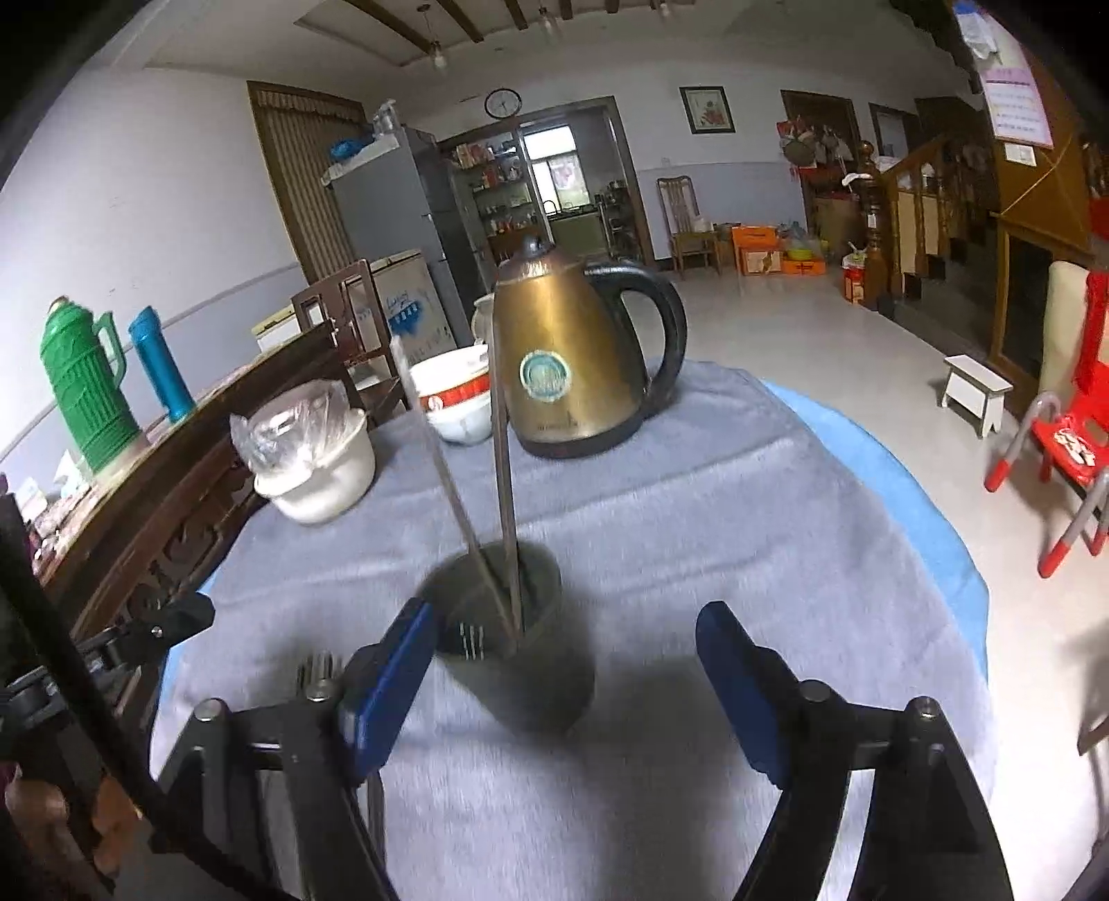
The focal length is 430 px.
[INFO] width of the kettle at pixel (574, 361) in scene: 20.3 centimeters
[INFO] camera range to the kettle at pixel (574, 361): 40.1 centimeters
